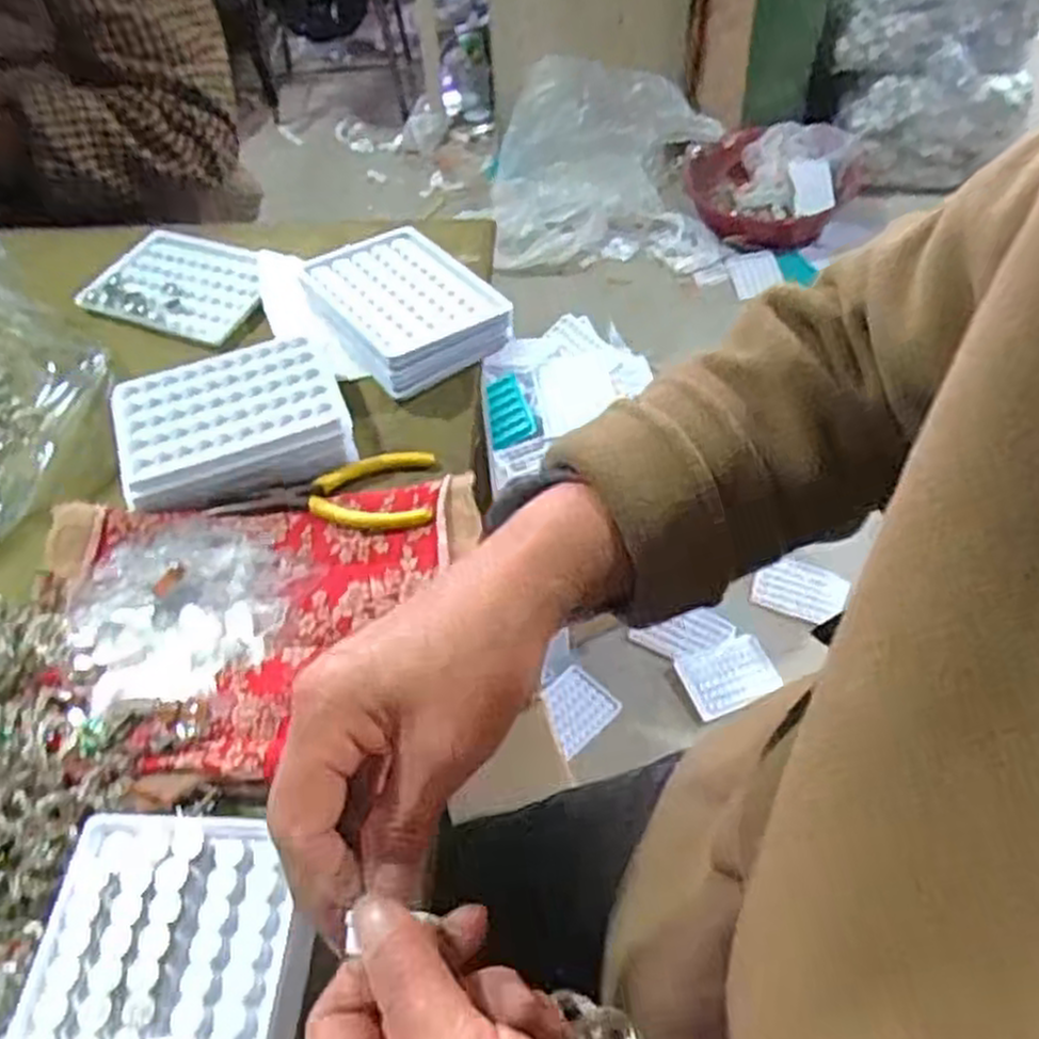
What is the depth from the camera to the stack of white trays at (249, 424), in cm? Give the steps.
Edges: (116, 457), (345, 399)
Actual size parallel to the image plane ≈ 13.9 cm
Apparent size = √((345 − 116)² + (457 − 399)²) = 236 px
Focal length ≈ 850 px
Depth = focal length × actual size ÷ apparent size = 850 × 13.9 ÷ 236 = 50.1 cm
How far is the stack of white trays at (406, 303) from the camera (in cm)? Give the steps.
Edges: (360, 241), (463, 370)
Actual size parallel to the image plane ≈ 11.0 cm
Apparent size = √((463 − 360)² + (370 − 241)²) = 165 px
Depth = focal length × actual size ÷ apparent size = 850 × 11.0 ÷ 165 = 56.7 cm
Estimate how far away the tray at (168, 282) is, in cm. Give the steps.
Edges: (104, 269), (260, 309)
Actual size parallel to the image plane ≈ 11.7 cm
Apparent size = √((260 − 104)² + (309 − 269)²) = 161 px
Depth = focal length × actual size ÷ apparent size = 850 × 11.7 ÷ 161 = 61.8 cm
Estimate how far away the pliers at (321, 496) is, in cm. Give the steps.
Edges: (204, 510), (435, 510)
Actual size parallel to the image plane ≈ 13.1 cm
Apparent size = 435 − 204 = 231 px
Depth = focal length × actual size ÷ apparent size = 850 × 13.1 ÷ 231 = 48.2 cm
